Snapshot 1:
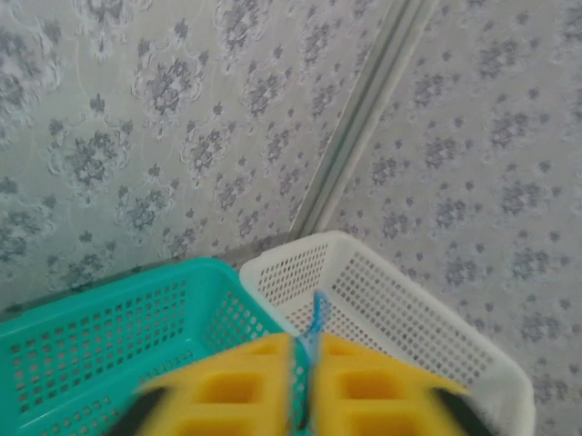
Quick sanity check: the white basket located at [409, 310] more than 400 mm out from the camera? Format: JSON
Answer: {"estimate": true}
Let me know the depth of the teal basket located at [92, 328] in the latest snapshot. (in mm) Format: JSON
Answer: {"estimate_mm": 334}
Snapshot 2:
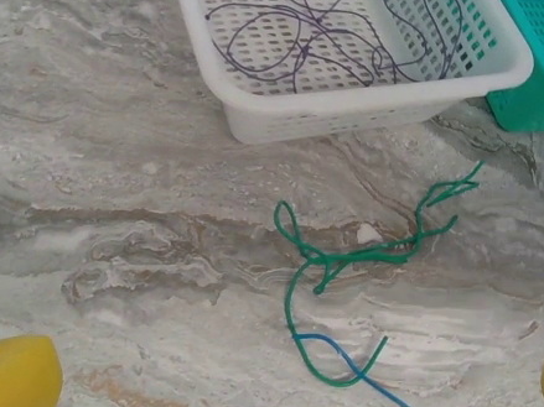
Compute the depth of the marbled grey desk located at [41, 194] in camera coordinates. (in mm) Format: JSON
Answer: {"estimate_mm": 353}
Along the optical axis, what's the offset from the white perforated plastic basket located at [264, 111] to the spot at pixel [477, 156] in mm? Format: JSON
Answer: {"estimate_mm": 156}
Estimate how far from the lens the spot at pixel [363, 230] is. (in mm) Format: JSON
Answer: {"estimate_mm": 392}
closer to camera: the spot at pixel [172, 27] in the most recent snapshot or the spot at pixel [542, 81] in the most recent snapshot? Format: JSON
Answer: {"estimate": "spot at pixel [542, 81] in the most recent snapshot"}
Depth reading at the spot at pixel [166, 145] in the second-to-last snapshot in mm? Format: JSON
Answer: {"estimate_mm": 336}
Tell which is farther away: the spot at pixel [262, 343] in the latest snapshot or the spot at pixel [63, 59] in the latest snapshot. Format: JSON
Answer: {"estimate": "spot at pixel [63, 59] in the latest snapshot"}
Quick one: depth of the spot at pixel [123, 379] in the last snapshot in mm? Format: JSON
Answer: {"estimate_mm": 311}
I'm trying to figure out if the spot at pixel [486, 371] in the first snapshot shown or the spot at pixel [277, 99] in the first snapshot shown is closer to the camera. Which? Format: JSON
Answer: {"estimate": "spot at pixel [277, 99] in the first snapshot shown"}
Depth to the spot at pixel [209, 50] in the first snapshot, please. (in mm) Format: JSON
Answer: {"estimate_mm": 309}
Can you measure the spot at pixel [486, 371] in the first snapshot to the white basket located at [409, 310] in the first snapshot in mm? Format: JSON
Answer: {"estimate_mm": 129}
